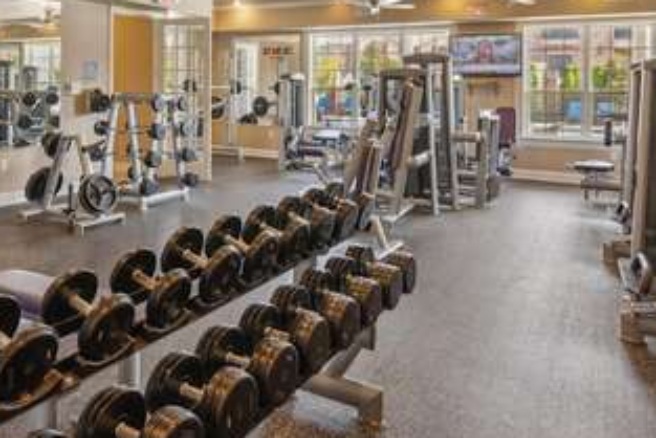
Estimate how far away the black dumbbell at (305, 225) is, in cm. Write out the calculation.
Edge pixels: (309, 193), (309, 247)
Real size ≈ 21.6 cm
Apparent size = 247 - 193 = 54 px
Focal length ≈ 640 px
Depth = focal length × real size / apparent size = 640 × 21.6 / 54 = 256.0 cm
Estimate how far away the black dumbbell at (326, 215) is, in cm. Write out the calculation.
Edge pixels: (306, 214), (357, 214)
Real size ≈ 21.6 cm
Apparent size = 357 - 306 = 51 px
Depth = focal length × real size / apparent size = 640 × 21.6 / 51 = 271.1 cm
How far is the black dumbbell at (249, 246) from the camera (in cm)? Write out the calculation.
Edge pixels: (206, 246), (279, 246)
Real size ≈ 24.9 cm
Apparent size = 279 - 206 = 73 px
Depth = focal length × real size / apparent size = 640 × 24.9 / 73 = 218.3 cm
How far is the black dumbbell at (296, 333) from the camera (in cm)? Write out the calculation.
Edge pixels: (250, 305), (329, 357)
Real size ≈ 27.3 cm
Apparent size = √((329 - 250)² + (357 - 305)²) = 95 px
Depth = focal length × real size / apparent size = 640 × 27.3 / 95 = 183.9 cm
